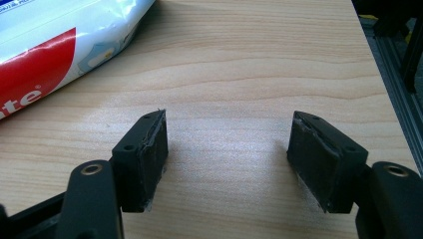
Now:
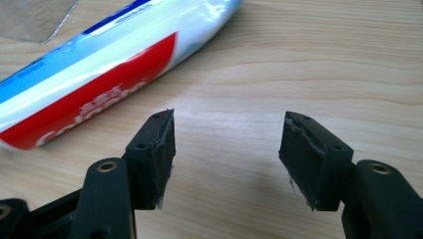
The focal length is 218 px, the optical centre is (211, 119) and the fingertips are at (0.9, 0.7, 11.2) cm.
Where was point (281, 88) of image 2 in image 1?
[212, 89]
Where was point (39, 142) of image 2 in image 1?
out of view
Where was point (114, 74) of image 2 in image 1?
out of view
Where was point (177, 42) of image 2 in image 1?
[76, 40]
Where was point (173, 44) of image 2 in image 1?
[73, 43]
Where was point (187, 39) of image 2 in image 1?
[90, 37]
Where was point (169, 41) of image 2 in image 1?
[67, 40]
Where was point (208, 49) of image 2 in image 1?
[129, 52]
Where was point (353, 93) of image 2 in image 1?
[290, 90]
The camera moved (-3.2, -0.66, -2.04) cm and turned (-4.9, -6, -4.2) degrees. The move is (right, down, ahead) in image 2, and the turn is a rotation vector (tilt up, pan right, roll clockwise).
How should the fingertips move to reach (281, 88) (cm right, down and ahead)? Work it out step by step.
Match in image 1: (212, 89)
Lens distortion: small
Without the rotation = (212, 89) rotated by (4.9, 6, 4.2) degrees = (238, 70)
Parallax in x = 238 - 281 = -43 px
Pixels from centre = 238 - 211 = 27 px
Depth = (focal length · move right - pixels from centre · move ahead) / parallax = (218 · (-3.2) - 27 · (-2.04)) / (-43) = (-697.6 - (-55.08)) / (-43) = -642.52 / (-43) = 14.9 cm
Right of the camera = (x - centre x) · depth / focal length = (281 - 211) · 14.9 / 218 = 4.8 cm
Down from the camera = (y - centre y) · depth / focal length = (88 - 119) · 14.9 / 218 = -2.1 cm
Offset = (right, down, depth) - fingertips = (4.8, -2.1, 14.9) - (0.9, 0.7, 11.2) = (3.9, -2.8, 3.7) cm
Is that point where the fingertips would close? no
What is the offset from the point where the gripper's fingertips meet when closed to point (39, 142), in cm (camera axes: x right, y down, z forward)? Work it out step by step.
Match in image 1: out of view, so can't triangulate
Estimated depth ≈ 12.3 cm
Right of the camera = (x - centre x) · depth / focal length = (39 - 211) · 12.3 / 218 = -9.7 cm
Down from the camera = (y - centre y) · depth / focal length = (142 - 119) · 12.3 / 218 = 1.3 cm
Offset = (right, down, depth) - fingertips = (-9.7, 1.3, 12.3) - (0.9, 0.7, 11.2) = (-10.6, 0.6, 1.1) cm
Is that point where the fingertips would close? no
